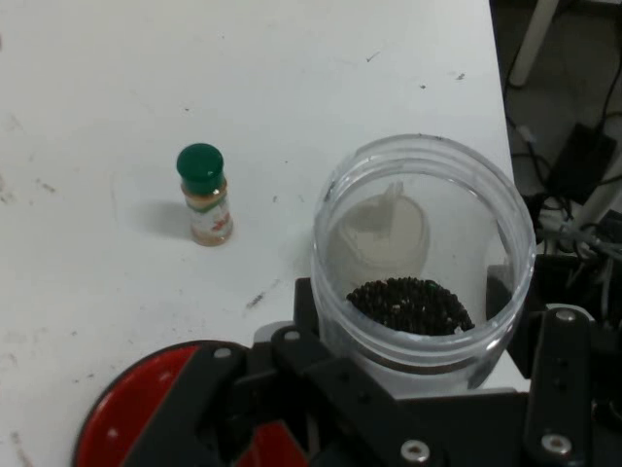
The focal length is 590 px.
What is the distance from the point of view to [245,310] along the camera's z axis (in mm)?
496

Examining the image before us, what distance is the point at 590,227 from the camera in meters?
1.075

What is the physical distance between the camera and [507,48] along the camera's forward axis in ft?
4.861

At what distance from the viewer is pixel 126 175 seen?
56.5 centimetres

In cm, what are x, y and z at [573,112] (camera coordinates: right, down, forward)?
(60.6, -28.0, 137.5)

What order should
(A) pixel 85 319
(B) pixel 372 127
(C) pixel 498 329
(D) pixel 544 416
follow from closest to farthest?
(D) pixel 544 416 < (C) pixel 498 329 < (A) pixel 85 319 < (B) pixel 372 127

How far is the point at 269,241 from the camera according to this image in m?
0.533

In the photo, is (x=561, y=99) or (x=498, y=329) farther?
(x=561, y=99)

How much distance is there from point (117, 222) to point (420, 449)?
1.590ft

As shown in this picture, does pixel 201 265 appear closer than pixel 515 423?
No

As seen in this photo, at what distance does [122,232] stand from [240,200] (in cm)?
10.9

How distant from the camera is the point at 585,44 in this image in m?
1.496

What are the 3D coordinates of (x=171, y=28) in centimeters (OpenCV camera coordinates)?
(-16.1, -23.5, 68.1)

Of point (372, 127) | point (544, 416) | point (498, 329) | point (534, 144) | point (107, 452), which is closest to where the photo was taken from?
point (544, 416)

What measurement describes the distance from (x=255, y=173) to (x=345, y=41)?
0.715 feet

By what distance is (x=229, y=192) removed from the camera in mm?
562

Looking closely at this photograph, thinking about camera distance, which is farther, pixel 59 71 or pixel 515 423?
pixel 59 71

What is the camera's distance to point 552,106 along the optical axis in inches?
54.39

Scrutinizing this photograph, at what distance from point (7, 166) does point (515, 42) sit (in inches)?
50.98

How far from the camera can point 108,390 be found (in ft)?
1.291

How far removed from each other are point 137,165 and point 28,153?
0.105 meters

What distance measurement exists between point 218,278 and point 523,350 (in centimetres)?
37.8

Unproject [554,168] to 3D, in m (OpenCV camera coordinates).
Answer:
(0.521, -0.138, 1.273)
